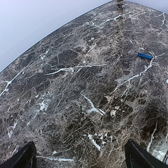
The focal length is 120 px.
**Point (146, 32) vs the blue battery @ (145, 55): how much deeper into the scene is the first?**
About 6.5 centimeters

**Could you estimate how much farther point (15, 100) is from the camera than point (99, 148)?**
About 8.7 centimeters

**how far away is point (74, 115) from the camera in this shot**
About 24.8 centimeters

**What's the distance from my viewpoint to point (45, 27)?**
About 44.2 centimeters

